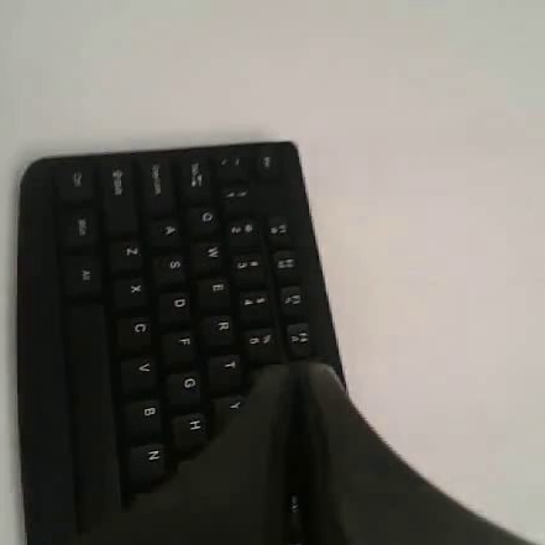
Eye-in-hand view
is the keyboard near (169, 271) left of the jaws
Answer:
Yes
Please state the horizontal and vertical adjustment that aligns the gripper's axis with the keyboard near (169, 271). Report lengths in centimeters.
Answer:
5.7 centimeters left, then 3.0 centimeters down
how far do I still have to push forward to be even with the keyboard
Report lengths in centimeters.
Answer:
17.6 centimeters
